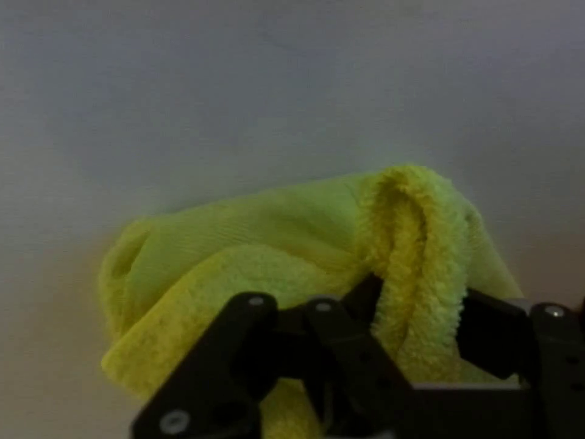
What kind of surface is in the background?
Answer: a plain, pale greyish surface
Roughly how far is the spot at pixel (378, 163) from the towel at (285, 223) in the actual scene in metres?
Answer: 0.049
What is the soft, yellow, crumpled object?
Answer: a cloth or towel
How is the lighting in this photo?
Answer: The lighting is dim, so the whole picture looks rather dark.
